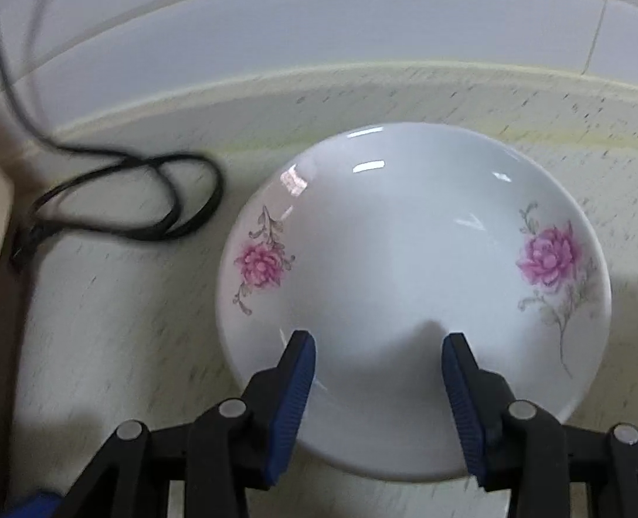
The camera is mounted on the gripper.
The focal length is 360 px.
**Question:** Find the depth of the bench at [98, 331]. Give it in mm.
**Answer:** 158 millimeters

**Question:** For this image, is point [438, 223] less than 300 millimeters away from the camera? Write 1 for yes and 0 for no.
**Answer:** 1

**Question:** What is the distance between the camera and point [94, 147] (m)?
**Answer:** 0.201 meters

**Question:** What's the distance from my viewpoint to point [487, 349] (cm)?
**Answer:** 11.7 centimeters

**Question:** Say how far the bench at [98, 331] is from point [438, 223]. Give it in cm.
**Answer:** 17.2 centimeters

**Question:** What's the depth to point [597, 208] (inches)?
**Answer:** 5.5 inches

